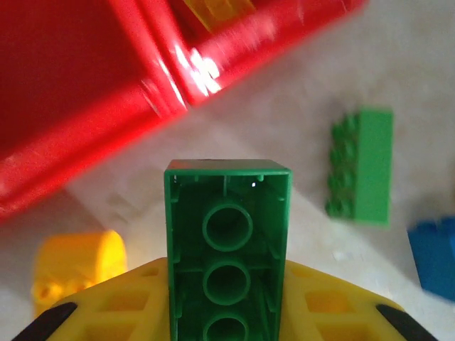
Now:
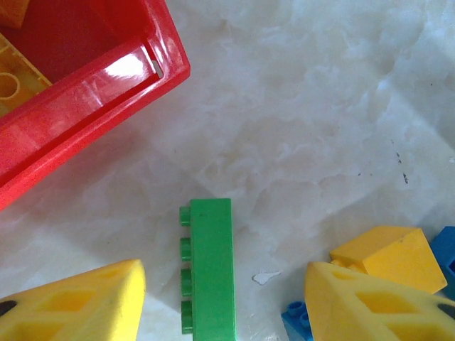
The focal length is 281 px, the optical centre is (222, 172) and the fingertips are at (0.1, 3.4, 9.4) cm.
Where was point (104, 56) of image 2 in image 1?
out of view
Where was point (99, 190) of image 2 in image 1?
[265, 102]
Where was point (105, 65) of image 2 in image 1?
out of view
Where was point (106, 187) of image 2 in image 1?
[271, 101]
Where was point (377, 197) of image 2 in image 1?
out of view
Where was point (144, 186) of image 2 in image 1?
[301, 104]
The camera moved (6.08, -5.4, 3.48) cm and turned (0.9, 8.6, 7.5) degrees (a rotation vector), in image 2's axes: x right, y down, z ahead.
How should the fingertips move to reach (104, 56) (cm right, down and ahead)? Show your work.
In image 1: out of view, so can't triangulate
Depth ≈ 11.6 cm
Right of the camera ≈ -5.0 cm
Down from the camera ≈ -4.9 cm
Offset = (right, down, depth) - fingertips = (-5.0, -4.9, 11.6) - (0.1, 3.4, 9.4) = (-5.1, -8.3, 2.2) cm
If I closed now, would that point be between the fingertips? no
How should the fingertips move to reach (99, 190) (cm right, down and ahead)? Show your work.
In image 1: (265, 102)
Lens distortion: small
Without the rotation = (265, 102) rotated by (-0.9, -8.6, -7.5) degrees = (213, 105)
Parallax in x = 213 - 99 = 114 px
Pixels from centre = 213 - 222 = -9 px
Depth = (focal length * move right - pixels from centre * move ahead) / parallax = (281 * 6.08 - (-9) * 3.48) / 114 = (1708.48 - (-31.32)) / 114 = 1739.8 / 114 = 15.3 cm
Right of the camera = (x - centre x) * depth / focal length = (99 - 222) * 15.3 / 281 = -6.7 cm
Down from the camera = (y - centre y) * depth / focal length = (190 - 172) * 15.3 / 281 = 1.0 cm
Offset = (right, down, depth) - fingertips = (-6.7, 1.0, 15.3) - (0.1, 3.4, 9.4) = (-6.8, -2.4, 5.9) cm
If I closed now, would that point be between the fingertips? no
